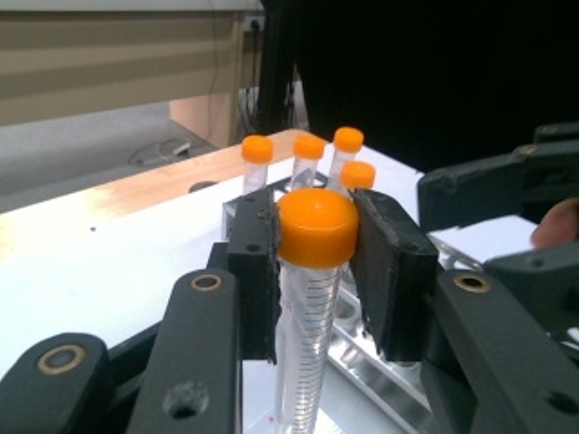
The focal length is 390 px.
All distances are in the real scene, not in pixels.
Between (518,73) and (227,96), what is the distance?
118.8 cm

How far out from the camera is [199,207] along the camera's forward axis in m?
0.416

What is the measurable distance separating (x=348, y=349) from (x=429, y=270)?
0.210m

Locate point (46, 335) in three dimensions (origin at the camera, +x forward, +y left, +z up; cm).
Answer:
(26.3, 16.8, -8.2)

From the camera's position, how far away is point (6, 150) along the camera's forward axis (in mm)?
1815

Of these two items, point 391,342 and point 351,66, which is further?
point 351,66

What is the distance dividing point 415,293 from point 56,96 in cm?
158.1

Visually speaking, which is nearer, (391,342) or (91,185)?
(391,342)

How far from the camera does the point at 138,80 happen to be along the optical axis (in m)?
1.496

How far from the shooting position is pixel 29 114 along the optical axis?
130.4cm

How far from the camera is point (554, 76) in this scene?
0.900 m

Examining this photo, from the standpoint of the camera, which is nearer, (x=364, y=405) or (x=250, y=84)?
(x=364, y=405)

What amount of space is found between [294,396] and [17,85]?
1.508m

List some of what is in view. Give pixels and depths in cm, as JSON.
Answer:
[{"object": "orange-capped tube", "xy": [306, 317], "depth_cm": 10.1}]

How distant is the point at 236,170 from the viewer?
531mm

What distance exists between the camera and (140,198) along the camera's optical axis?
1.479 feet

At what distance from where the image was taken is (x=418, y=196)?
0.505ft

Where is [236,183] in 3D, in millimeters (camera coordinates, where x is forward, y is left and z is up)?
(465, 64, 40)
